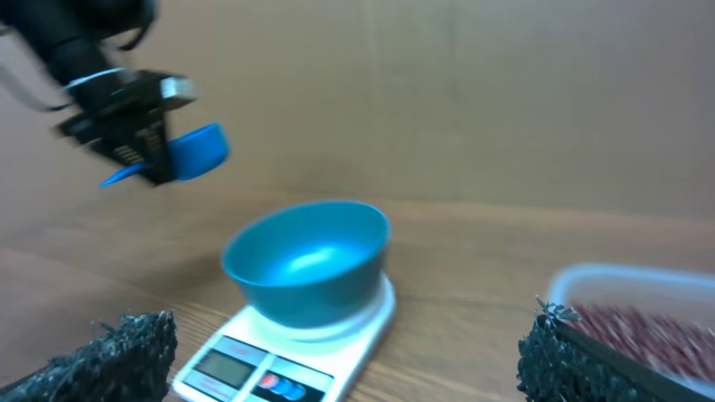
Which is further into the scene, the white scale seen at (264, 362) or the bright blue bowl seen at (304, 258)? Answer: The bright blue bowl.
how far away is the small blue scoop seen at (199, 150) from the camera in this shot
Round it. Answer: 16 inches.
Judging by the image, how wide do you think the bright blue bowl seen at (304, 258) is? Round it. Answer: 5 inches.
